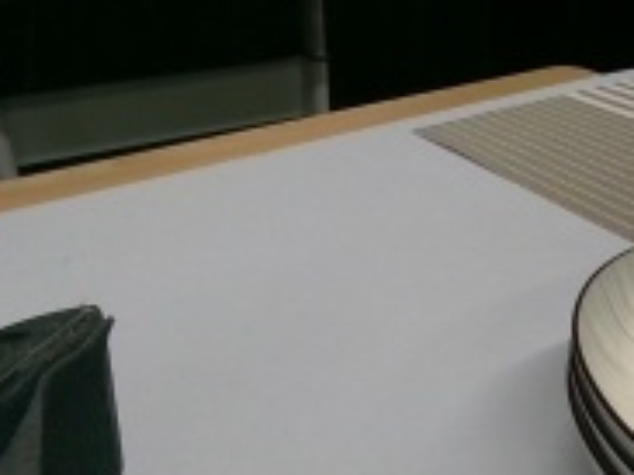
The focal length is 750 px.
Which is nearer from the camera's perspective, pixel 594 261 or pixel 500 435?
pixel 500 435

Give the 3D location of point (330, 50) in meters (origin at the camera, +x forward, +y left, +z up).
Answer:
(1.843, -0.040, 0.445)

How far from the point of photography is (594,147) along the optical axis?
1.590 feet

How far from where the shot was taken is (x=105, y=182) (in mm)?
473

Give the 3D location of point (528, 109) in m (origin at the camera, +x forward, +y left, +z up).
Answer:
(0.560, -0.160, 0.096)

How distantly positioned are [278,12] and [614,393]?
1652 millimetres

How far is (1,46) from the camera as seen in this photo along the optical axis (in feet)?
5.162

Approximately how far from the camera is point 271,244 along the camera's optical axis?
0.386 meters

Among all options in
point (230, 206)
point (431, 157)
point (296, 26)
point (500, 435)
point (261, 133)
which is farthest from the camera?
point (296, 26)

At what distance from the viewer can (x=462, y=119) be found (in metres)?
0.545

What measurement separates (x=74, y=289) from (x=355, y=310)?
12.9 centimetres

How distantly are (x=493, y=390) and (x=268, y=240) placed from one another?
0.157 meters

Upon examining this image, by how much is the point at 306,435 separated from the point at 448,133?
30.8cm

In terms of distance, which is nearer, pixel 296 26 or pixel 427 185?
pixel 427 185

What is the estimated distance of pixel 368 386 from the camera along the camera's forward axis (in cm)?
28.2

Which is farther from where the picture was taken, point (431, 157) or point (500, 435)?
point (431, 157)

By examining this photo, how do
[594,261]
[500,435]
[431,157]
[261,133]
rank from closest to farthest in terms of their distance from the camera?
[500,435]
[594,261]
[431,157]
[261,133]

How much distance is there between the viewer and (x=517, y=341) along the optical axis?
303 mm

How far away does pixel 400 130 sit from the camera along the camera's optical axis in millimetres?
532

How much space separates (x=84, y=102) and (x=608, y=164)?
140.3 cm

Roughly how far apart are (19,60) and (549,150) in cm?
136.6

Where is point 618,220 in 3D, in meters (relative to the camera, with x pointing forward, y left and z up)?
(0.394, -0.164, 0.010)

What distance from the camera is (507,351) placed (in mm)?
297
